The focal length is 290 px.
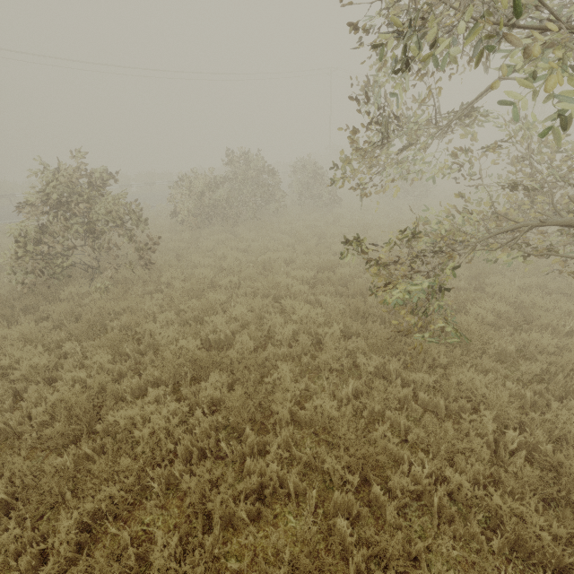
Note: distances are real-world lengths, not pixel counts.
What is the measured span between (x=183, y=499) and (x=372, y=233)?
1075cm

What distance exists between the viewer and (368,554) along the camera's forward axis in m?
2.80

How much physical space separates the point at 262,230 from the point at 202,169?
2337 centimetres

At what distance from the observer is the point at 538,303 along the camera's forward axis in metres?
6.34

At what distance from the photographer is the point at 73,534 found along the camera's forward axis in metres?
3.02

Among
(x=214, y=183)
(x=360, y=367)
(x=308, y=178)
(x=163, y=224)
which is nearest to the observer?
(x=360, y=367)

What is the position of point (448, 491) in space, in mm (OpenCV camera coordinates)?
(1864, 2349, 3305)

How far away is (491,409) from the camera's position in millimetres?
4281

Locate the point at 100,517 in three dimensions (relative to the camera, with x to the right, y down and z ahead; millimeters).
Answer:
(-2168, 2668, 3328)

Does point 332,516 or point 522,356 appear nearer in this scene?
point 332,516

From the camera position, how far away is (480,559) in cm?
294

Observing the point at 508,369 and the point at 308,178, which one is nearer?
the point at 508,369

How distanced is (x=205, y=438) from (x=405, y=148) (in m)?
6.12

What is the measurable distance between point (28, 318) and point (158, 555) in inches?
264

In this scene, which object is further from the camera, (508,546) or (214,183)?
(214,183)

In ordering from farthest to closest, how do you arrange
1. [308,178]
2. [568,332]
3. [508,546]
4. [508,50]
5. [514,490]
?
1. [308,178]
2. [568,332]
3. [514,490]
4. [508,546]
5. [508,50]

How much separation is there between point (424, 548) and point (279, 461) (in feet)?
5.87

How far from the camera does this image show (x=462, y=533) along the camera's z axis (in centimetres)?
288

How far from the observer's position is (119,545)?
307cm

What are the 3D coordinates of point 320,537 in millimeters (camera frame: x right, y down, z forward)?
(368, 2743, 3141)

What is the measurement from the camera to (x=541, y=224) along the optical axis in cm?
418

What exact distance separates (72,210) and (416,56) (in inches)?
356

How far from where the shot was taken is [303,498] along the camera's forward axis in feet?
11.5
